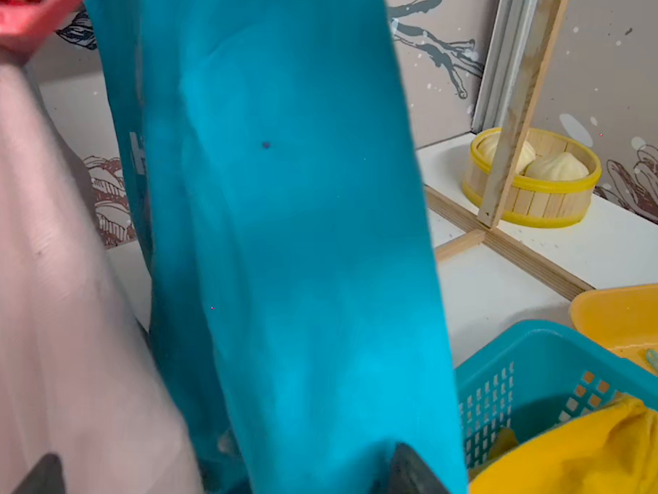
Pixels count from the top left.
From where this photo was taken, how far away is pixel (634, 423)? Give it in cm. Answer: 37.5 centimeters
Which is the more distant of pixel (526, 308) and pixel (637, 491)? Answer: Pixel (526, 308)
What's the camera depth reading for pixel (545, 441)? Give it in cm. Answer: 35.9 centimeters
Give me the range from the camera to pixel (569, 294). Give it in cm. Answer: 64.1 centimeters
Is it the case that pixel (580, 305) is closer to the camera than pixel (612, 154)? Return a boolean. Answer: True
